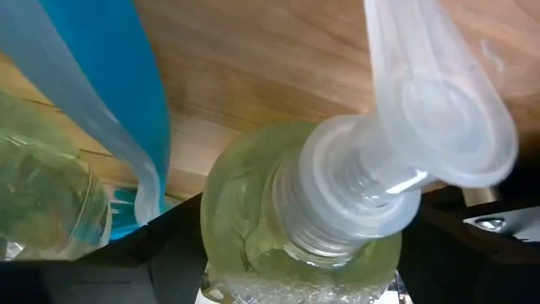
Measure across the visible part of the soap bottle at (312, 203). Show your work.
Actual size ≈ 8.6 cm
Edge pixels: (224, 288), (471, 54)
Size in pixels = √((471 − 224)² + (288 − 54)²) = 340 px
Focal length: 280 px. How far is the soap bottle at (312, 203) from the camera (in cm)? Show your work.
Distance from the camera = focal length × actual size ÷ size in pixels = 280 × 8.6 ÷ 340 = 7.1 cm
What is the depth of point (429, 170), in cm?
5.6
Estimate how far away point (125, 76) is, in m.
0.071
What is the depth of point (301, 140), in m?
0.076
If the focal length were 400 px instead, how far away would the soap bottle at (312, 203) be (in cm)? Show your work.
Distance from the camera = focal length × actual size ÷ size in pixels = 400 × 8.6 ÷ 340 = 10.1 cm
